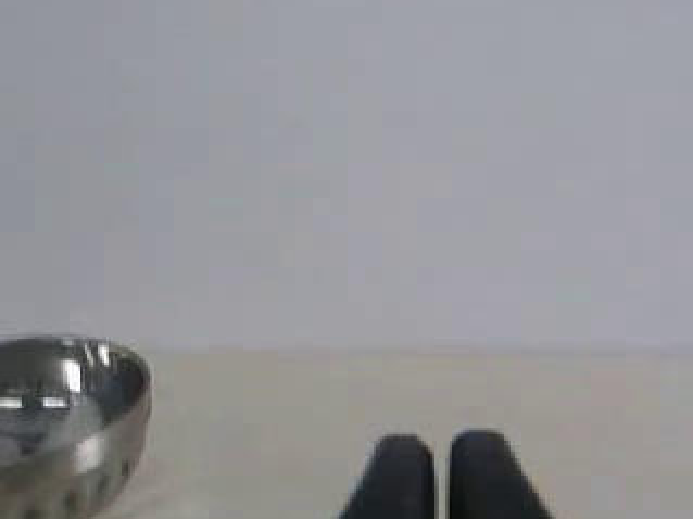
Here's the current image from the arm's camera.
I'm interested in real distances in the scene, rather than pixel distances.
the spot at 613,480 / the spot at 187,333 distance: 30.3 cm.
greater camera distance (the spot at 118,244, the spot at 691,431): The spot at 118,244.
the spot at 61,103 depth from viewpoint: 67.1 cm.
